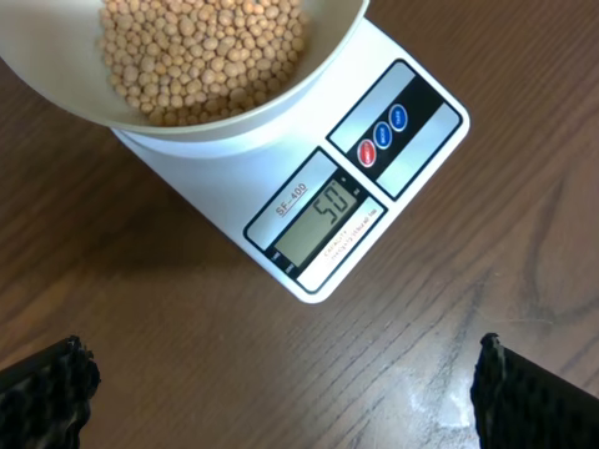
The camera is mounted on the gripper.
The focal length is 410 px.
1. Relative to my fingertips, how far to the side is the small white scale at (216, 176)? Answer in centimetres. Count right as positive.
-4.2
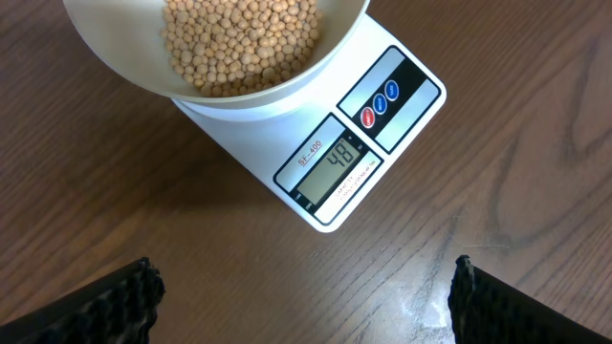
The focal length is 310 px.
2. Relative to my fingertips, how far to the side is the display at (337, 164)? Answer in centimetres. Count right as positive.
+2.2
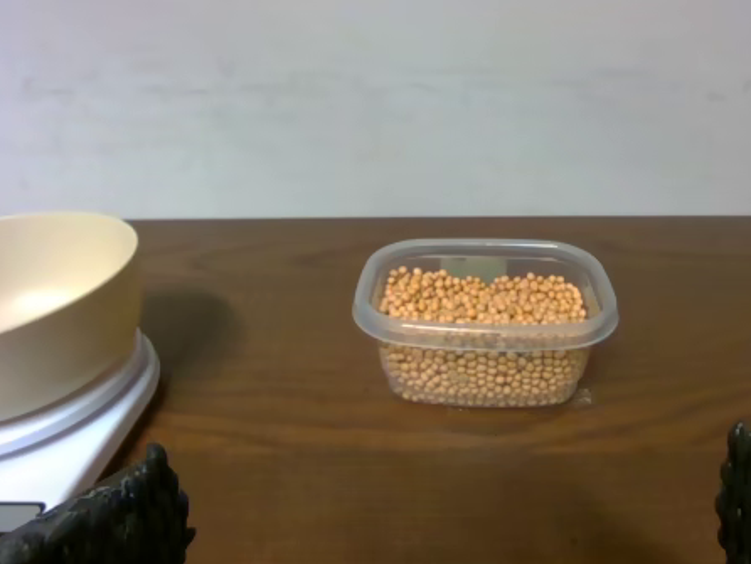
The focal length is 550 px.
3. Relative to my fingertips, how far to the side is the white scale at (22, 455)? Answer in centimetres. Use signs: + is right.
-22.4
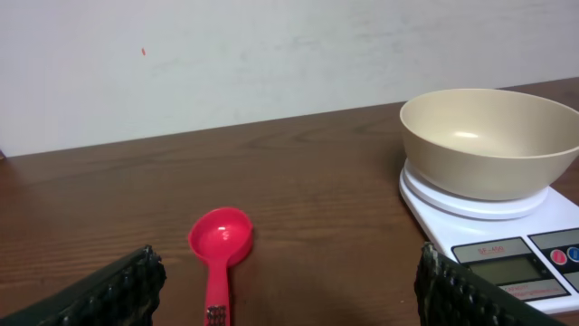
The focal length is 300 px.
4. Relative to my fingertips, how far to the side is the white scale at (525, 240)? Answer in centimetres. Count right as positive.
+21.2
